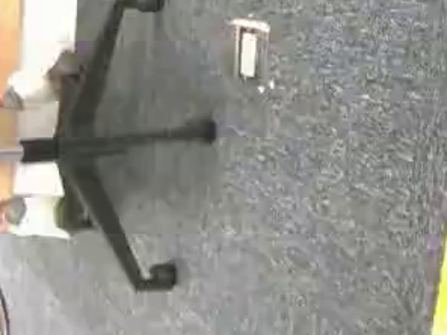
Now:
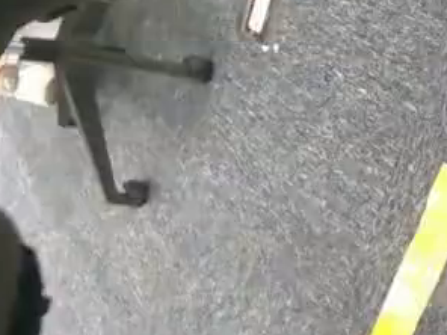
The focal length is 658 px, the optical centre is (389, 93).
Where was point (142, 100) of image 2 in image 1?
[152, 184]
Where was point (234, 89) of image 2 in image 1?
[240, 139]
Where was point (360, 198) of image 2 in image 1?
[386, 204]
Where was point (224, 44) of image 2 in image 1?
[220, 99]
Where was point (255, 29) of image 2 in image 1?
[248, 74]
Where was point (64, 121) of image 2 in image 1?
[79, 226]
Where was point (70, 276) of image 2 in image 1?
out of view
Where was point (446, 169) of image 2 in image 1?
out of view
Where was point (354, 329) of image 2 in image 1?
out of view
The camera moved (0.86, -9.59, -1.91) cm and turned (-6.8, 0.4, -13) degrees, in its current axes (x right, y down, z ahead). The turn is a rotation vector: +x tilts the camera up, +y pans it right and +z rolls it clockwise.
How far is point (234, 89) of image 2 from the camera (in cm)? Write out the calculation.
Same point in image 1: (240, 139)
Lens distortion: small
Without the rotation = (240, 139) rotated by (6.8, -0.4, 13) degrees = (237, 26)
Parallax in y = 26 - 89 = -63 px
Pixels from centre = 26 - 93 = -67 px
Depth = (focal length * move down - pixels from centre * move ahead) / parallax = (658 * (-9.59) - (-67) * (-1.91)) / (-63) = (-6310.22 - 127.97) / (-63) = -6438.19 / (-63) = 102.2 cm
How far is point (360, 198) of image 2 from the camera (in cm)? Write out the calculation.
Same point in image 1: (386, 204)
Lens distortion: small
Without the rotation = (386, 204) rotated by (6.8, -0.4, 13) degrees = (366, 122)
Parallax in y = 122 - 198 = -76 px
Pixels from centre = 122 - 93 = 29 px
Depth = (focal length * move down - pixels from centre * move ahead) / parallax = (658 * (-9.59) - 29 * (-1.91)) / (-76) = (-6310.22 - (-55.39)) / (-76) = -6254.83 / (-76) = 82.3 cm
